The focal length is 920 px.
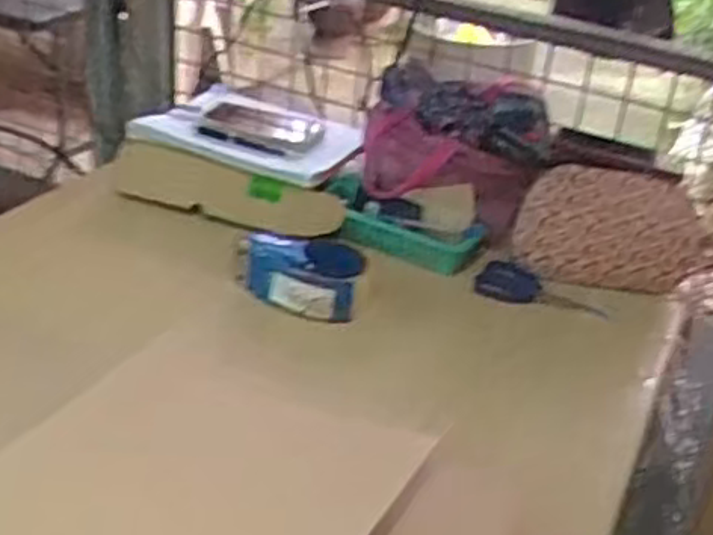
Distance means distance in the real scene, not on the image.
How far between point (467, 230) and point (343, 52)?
0.464 m

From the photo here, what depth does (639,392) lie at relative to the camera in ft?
3.508

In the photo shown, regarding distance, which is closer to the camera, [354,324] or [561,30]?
[354,324]

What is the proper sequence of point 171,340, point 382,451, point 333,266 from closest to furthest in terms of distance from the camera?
point 382,451 < point 171,340 < point 333,266

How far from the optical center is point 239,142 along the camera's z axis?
1.357 metres

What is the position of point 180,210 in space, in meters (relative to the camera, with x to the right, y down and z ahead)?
(-0.252, -0.081, 1.330)

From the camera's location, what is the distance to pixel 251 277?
1129 millimetres

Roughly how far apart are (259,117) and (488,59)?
17.37 inches

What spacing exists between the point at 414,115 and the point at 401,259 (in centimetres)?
21.2

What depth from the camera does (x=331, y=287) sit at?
1.101 meters

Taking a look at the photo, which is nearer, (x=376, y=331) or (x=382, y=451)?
(x=382, y=451)

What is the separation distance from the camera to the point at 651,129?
51.44 inches

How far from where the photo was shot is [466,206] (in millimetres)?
1299

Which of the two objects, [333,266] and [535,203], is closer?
[333,266]

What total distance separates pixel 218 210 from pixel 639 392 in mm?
634

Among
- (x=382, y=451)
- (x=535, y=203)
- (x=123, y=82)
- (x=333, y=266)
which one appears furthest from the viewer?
(x=123, y=82)

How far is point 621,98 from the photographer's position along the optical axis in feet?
4.327

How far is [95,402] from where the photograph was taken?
2.696 feet

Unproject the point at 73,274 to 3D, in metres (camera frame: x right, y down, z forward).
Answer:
(-0.362, 0.009, 1.194)

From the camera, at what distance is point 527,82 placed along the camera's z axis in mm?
1359

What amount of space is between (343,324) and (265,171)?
1.050ft

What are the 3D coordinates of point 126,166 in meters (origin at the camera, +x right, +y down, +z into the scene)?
(-0.331, -0.145, 1.339)

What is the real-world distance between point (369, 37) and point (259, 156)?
1.165 ft
